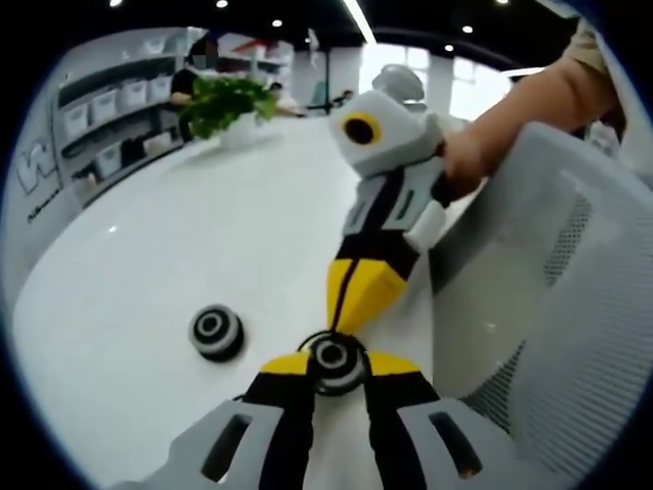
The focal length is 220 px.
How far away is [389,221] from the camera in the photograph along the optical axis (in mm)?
131

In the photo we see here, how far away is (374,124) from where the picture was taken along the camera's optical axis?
0.416 ft

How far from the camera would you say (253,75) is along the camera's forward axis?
2.41m

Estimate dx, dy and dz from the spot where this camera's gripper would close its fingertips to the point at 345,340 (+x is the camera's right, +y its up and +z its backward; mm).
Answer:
(4, 1, -13)

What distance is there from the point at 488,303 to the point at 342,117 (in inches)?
7.83

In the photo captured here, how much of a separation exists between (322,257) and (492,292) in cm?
17.2

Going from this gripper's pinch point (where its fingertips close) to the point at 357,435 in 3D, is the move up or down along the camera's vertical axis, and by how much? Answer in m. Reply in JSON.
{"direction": "down", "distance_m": 0.056}

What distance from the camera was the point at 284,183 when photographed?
378 mm

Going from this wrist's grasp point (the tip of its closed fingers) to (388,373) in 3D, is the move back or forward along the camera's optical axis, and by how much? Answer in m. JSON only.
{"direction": "back", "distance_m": 0.034}

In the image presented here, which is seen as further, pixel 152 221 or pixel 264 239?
pixel 152 221

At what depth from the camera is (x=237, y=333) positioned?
13.7cm

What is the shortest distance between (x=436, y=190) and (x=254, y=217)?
0.24 m

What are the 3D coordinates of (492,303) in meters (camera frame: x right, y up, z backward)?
(0.143, -0.048, -0.154)

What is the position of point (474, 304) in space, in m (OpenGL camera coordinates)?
(0.136, -0.052, -0.172)

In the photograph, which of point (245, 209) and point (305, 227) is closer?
point (305, 227)

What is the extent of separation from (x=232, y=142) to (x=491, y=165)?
30.16 inches

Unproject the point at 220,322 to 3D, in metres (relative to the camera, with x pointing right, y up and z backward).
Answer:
(-0.082, -0.052, -0.136)

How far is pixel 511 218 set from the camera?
14.9 centimetres

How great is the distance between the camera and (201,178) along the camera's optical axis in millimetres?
439

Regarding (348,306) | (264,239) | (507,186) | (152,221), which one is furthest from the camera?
(152,221)

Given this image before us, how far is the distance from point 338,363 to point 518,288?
0.16m

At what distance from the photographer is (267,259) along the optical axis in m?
0.22

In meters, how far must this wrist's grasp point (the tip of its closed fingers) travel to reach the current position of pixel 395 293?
0.05

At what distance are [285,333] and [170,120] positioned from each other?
120.70 inches

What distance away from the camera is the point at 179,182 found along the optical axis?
43.7 centimetres

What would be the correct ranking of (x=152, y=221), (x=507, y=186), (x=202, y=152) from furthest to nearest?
(x=202, y=152) > (x=152, y=221) > (x=507, y=186)

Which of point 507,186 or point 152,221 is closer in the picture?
point 507,186
